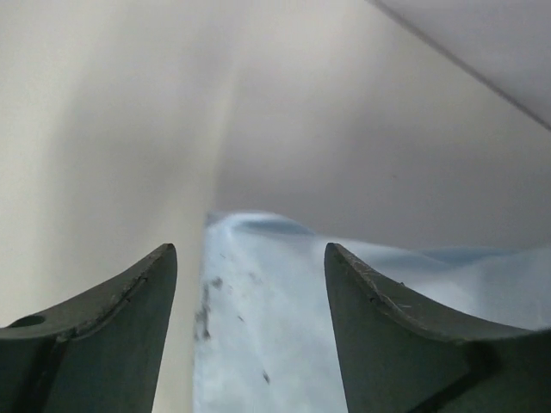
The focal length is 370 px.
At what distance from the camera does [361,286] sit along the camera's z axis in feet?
0.33

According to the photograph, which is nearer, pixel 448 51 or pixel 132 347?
pixel 132 347

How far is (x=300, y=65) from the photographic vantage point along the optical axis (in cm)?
40.9

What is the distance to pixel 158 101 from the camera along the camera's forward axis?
354 millimetres

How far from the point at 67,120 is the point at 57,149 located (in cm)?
2.8

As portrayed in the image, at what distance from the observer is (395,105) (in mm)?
449

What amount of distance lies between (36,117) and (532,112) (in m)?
0.60

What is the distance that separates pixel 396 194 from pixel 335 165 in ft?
0.28

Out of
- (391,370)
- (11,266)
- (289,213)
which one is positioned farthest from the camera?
(289,213)

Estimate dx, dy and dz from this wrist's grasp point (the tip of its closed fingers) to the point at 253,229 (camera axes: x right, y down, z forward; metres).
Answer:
(-0.012, 0.005, 0.226)

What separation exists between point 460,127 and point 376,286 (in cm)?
45.2

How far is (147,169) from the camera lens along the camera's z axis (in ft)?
1.14

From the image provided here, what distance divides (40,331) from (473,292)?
1.510ft

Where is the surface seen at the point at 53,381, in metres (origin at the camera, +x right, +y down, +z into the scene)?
(-0.035, 0.028, 0.056)

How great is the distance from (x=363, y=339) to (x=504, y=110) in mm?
524

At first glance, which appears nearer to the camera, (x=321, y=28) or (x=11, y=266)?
(x=11, y=266)

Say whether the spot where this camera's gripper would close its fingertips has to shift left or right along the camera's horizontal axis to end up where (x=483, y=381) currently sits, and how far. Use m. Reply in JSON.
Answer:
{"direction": "right", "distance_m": 0.040}

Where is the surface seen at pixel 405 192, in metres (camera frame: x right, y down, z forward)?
(0.153, -0.017, 0.448)

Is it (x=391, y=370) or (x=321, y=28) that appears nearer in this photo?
(x=391, y=370)

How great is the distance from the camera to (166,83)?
1.172 ft

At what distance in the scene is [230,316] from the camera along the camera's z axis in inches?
14.24

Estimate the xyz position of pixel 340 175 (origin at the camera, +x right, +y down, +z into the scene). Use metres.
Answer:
(0.072, -0.035, 0.419)

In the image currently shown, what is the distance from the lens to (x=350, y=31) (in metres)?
0.43

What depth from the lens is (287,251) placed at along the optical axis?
0.38 meters

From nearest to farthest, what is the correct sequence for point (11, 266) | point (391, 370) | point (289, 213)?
point (391, 370) < point (11, 266) < point (289, 213)

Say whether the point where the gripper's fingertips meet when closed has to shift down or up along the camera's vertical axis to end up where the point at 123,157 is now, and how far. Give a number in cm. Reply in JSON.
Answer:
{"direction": "up", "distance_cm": 6.5}

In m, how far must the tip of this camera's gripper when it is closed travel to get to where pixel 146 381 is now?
0.06
